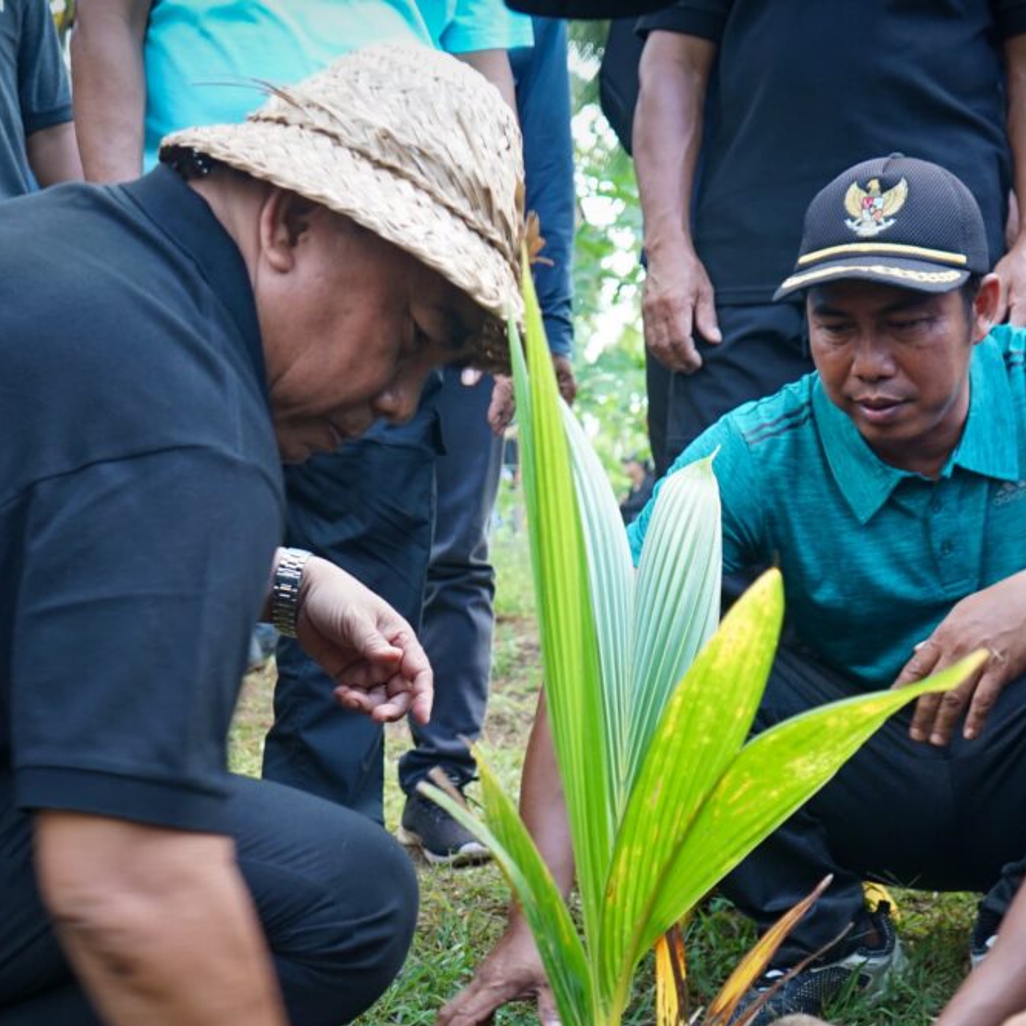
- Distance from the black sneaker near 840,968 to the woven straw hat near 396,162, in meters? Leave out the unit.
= 1.1
